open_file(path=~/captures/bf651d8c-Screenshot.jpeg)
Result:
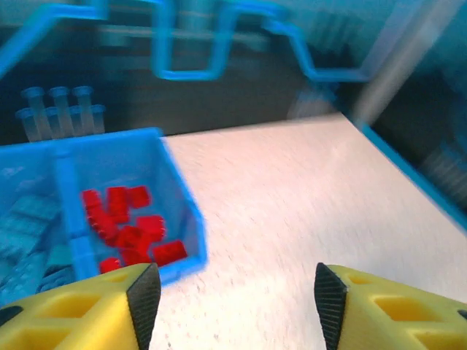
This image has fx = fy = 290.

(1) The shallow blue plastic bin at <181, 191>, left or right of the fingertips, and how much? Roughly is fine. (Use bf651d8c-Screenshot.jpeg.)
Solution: Left: 8 cm
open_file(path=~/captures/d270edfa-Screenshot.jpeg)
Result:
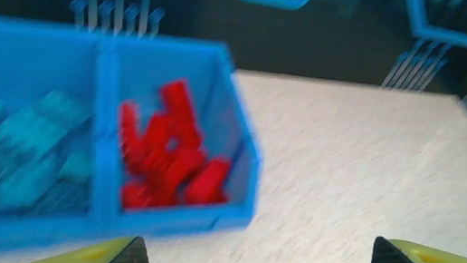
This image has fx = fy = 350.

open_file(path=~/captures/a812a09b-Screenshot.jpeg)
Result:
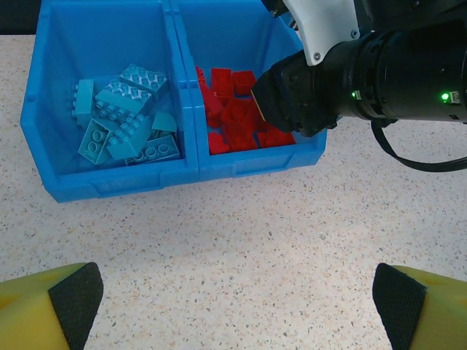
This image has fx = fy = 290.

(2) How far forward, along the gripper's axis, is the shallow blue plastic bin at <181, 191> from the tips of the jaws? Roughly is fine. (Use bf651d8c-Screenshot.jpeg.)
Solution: About 29 cm
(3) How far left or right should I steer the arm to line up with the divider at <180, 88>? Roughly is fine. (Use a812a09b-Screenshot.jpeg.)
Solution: Left: 6 cm
